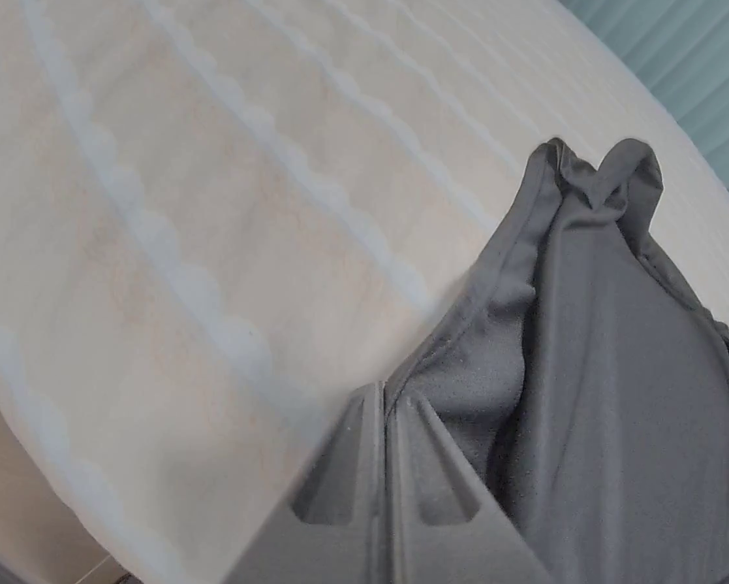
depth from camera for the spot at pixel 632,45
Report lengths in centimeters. 88.0 cm.
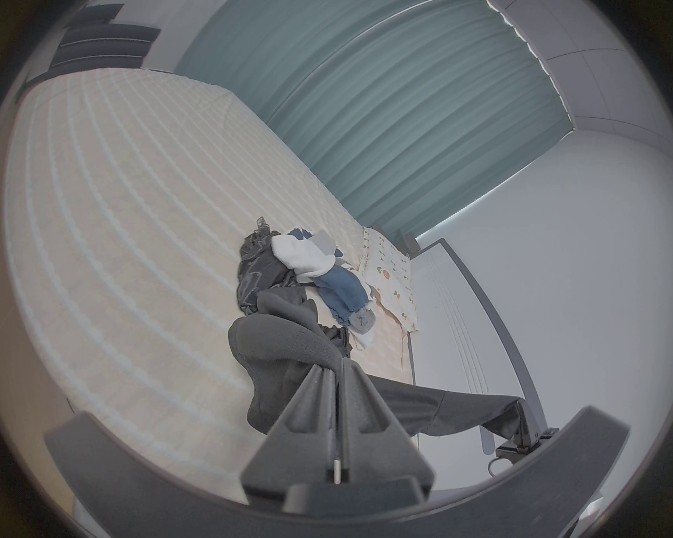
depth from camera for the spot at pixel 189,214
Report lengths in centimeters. 33.7 cm.
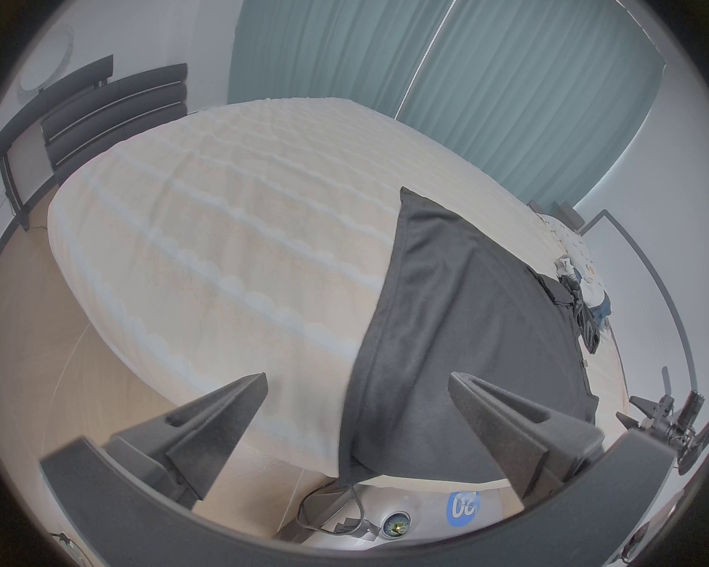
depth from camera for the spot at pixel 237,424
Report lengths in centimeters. 6.4 cm.
